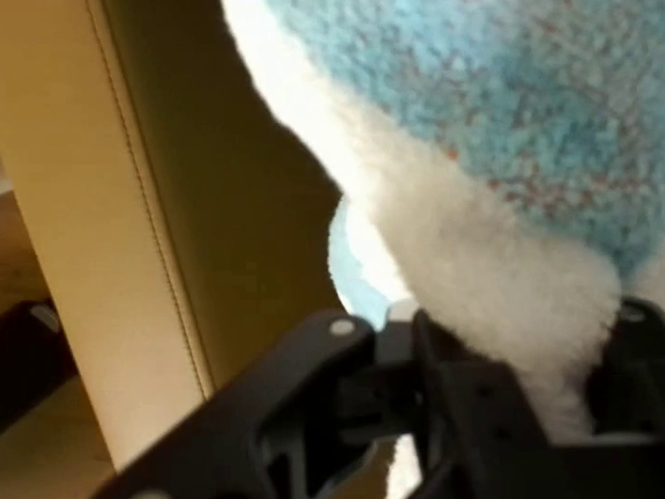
[request] Tell me how much more distant the spot at pixel (74, 299) is than the spot at pixel (450, 405). In cm, please. Digits only.
[reply] 31.2
[request] If you measured straight from the spot at pixel (59, 162) to the spot at pixel (304, 454) with a ruler, what would you get? In cm, please. Digits only.
[reply] 29.8
[request] Checking: how far is the spot at pixel (304, 454) from my camera right now? In cm, please. Digits only.
[reply] 11.6
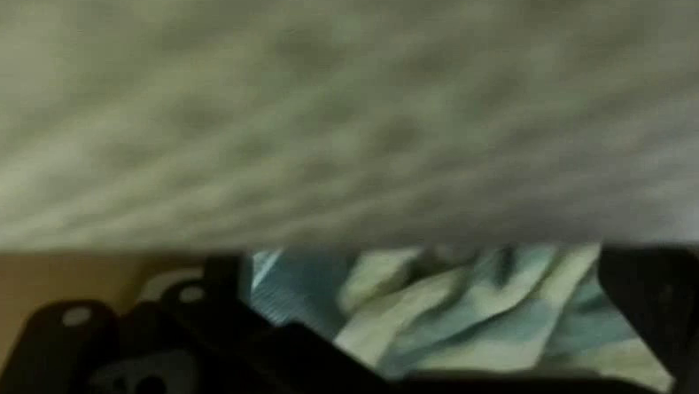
[request] If you measured straight from the spot at pixel (453, 342) to the spot at pixel (97, 317) with a ruler, what would you get? In cm, please. Digits only.
[reply] 14.3
[request] Checking: how far is the spot at pixel (484, 353) from my camera right now? In cm, please. Digits only.
[reply] 22.1
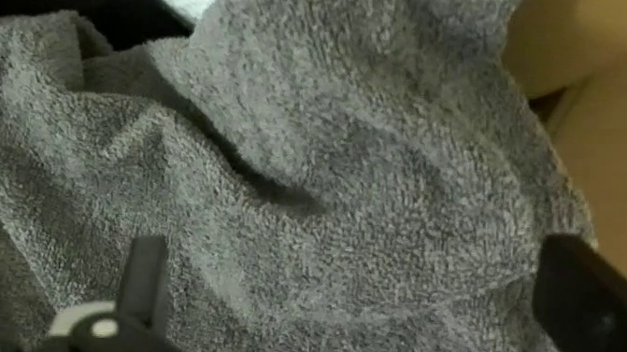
[request] If you measured straight from the spot at pixel (422, 212) to the spot at pixel (38, 18) with a ruler, what would you get? In cm, please. Digits only.
[reply] 21.2
[request] Checking: how far is the spot at pixel (422, 212) from my camera right now? In cm, please. Digits only.
[reply] 25.0
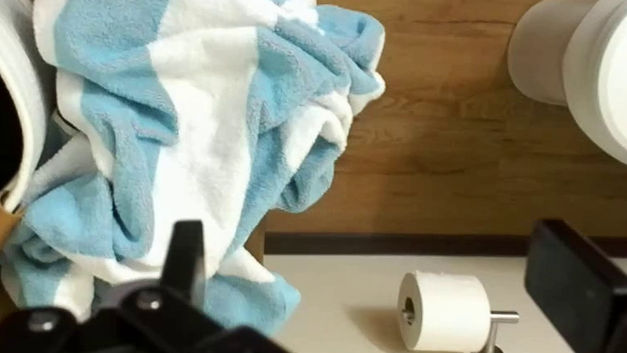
[request] If you measured straight from the spot at pixel (133, 186) to the spot at pixel (537, 189) with a ruler, what would you get? In cm, please. Digits only.
[reply] 120.0
[request] Checking: how far is the spot at pixel (298, 128) from my camera right now? In cm, please. Digits only.
[reply] 56.0
